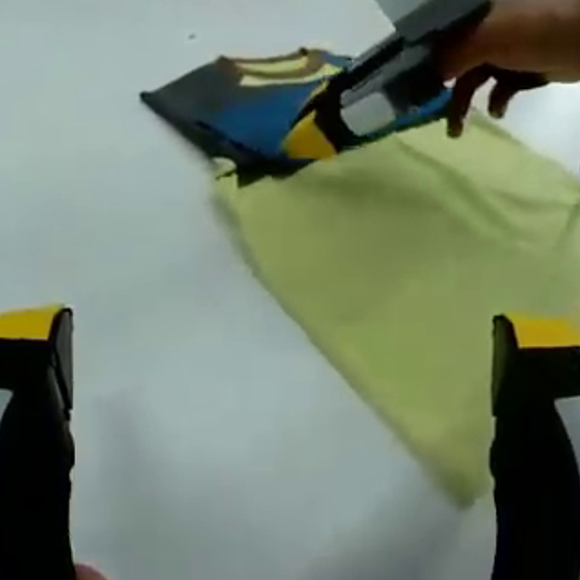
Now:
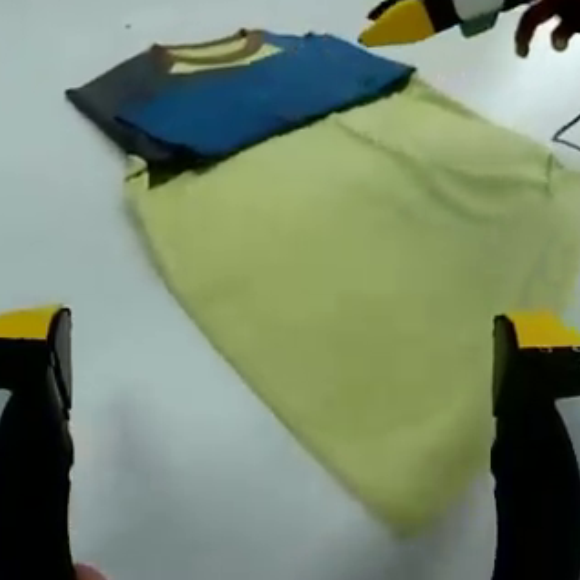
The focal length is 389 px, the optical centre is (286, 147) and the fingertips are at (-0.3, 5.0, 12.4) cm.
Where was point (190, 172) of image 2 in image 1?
[270, 177]
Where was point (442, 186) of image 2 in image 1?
[486, 205]
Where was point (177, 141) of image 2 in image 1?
[256, 148]
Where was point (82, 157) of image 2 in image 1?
[162, 158]
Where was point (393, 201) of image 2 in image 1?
[443, 216]
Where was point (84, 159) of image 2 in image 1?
[164, 160]
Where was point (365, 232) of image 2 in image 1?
[425, 240]
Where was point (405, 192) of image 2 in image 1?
[454, 208]
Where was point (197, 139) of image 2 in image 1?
[275, 147]
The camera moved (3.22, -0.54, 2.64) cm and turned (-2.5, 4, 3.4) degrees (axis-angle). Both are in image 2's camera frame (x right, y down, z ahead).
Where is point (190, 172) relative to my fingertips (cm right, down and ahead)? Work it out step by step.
In image 1: (270, 177)
Lens distortion: small
Corrected for the turn = (270, 177) rotated by (2.5, -4, -3.4) degrees = (244, 162)
Parallax in x = 244 - 190 = 54 px
Pixels from centre = 244 - 286 = -42 px
Depth = (focal length * move right - pixels from centre * move ahead) / parallax = (389 * 3.22 - (-42) * 2.64) / 54 = (1252.58 - (-110.88)) / 54 = 1363.46 / 54 = 25.2 cm
Right of the camera: about -6.4 cm
Down from the camera: about 1.7 cm
Offset = (right, down, depth) - fingertips = (-6.4, 1.7, 25.2) - (-0.3, 5.0, 12.4) = (-6.1, -3.3, 12.8) cm
Would closing now pinch that exact spot? no
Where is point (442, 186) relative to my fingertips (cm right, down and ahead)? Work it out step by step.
In image 1: (486, 205)
Lens distortion: too large to triangulate
Depth: about 27.6 cm
Right of the camera: about 11.8 cm
Down from the camera: about 3.0 cm
Offset = (right, down, depth) - fingertips = (11.8, 3.0, 27.6) - (-0.3, 5.0, 12.4) = (12.1, -2.0, 15.2) cm
Would closing now pinch that exact spot? no
